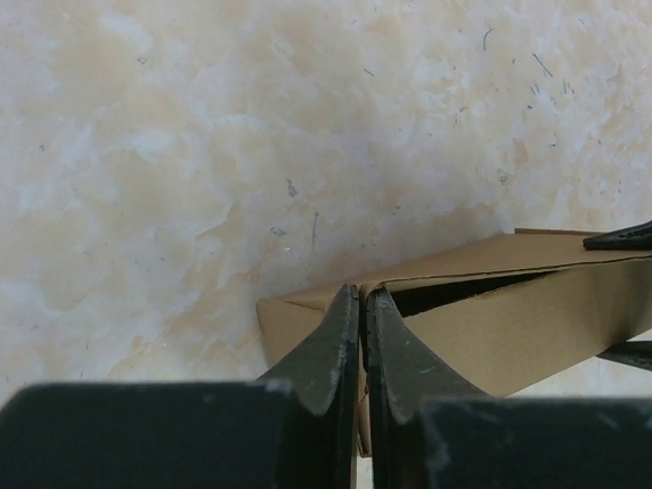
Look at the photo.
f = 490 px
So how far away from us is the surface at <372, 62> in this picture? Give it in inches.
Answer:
11.9
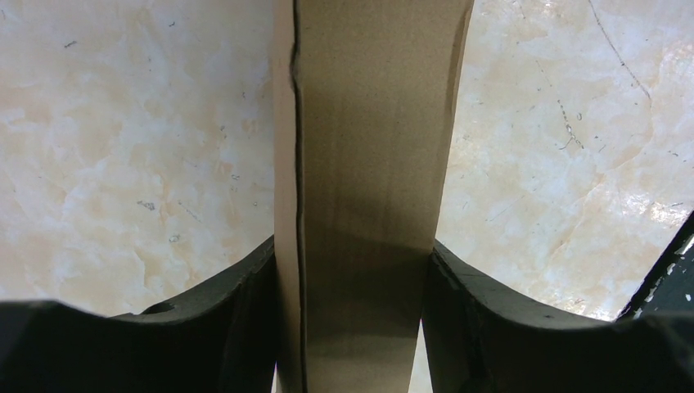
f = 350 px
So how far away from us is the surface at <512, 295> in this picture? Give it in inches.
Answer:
3.3
